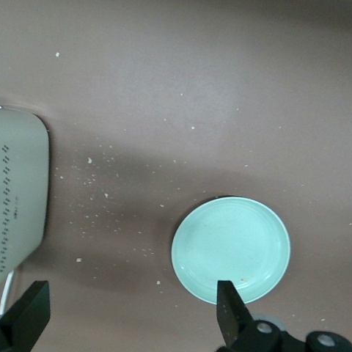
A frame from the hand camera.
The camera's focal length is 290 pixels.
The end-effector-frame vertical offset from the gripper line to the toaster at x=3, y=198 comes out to 0.023 meters up.
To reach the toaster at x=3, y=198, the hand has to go left.
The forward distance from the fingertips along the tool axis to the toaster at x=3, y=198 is 0.179 meters.
